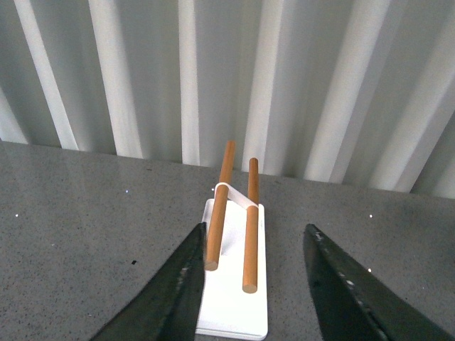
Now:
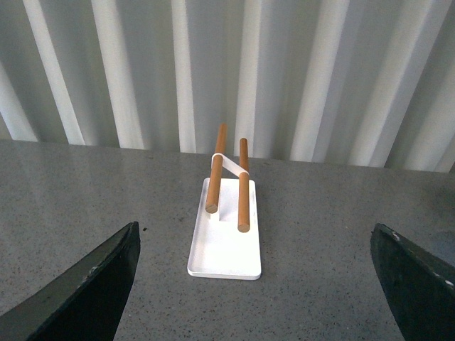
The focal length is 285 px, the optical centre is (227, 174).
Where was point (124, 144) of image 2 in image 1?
[121, 151]
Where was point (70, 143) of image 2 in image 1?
[63, 147]
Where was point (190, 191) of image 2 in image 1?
[190, 214]
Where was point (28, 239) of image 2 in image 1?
out of view
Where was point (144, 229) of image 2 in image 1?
[133, 263]
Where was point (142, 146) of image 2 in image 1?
[140, 155]
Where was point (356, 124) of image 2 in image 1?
[382, 143]
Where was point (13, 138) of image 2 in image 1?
[1, 138]
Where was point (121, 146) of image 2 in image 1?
[118, 154]
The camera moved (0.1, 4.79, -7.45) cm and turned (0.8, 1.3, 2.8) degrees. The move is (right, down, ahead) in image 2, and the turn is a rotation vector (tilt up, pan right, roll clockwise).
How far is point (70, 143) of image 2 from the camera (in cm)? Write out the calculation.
In image 1: (63, 147)
Lens distortion: small
Corrected for the turn = (63, 147) rotated by (-0.8, -1.3, -2.8) degrees = (53, 159)
Disparity in x = 53 - 70 = -17 px
Pixels from centre = 53 - 227 = -174 px
Depth = (focal length * move right - pixels from centre * move ahead) / disparity = (285 * 0.1 - (-174) * (-7.45)) / (-17) = (28.5 - 1296.3) / (-17) = -1267.8 / (-17) = 74.6 cm
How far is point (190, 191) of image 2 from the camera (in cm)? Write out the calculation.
In image 1: (190, 214)
Lens distortion: small
Corrected for the turn = (190, 214) rotated by (-0.8, -1.3, -2.8) degrees = (185, 220)
Disparity in y = 220 - 191 = 29 px
Pixels from centre = 220 - 174 = 46 px
Depth = (focal length * move down - pixels from centre * move ahead) / disparity = (285 * 4.79 - 46 * (-7.45)) / 29 = (1365.15 - (-342.7)) / 29 = 1707.85 / 29 = 58.9 cm
